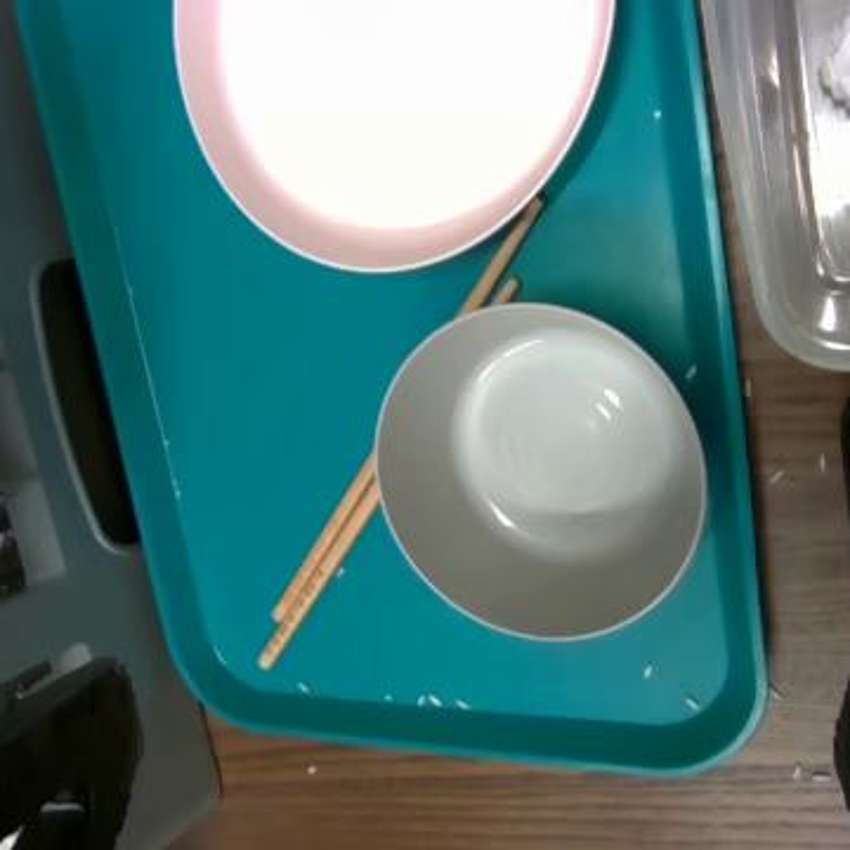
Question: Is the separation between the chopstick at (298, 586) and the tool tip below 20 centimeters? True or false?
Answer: false

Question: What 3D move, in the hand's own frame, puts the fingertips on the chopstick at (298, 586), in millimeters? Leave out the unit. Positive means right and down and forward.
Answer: -93, +159, +237

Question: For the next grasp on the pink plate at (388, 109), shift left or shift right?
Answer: left

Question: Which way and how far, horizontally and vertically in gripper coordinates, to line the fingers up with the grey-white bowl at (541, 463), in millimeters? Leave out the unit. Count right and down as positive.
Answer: +22, +72

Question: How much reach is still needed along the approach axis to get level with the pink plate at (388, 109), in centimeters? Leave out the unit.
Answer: 25.8

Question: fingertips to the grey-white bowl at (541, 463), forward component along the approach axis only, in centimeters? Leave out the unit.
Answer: 20.2

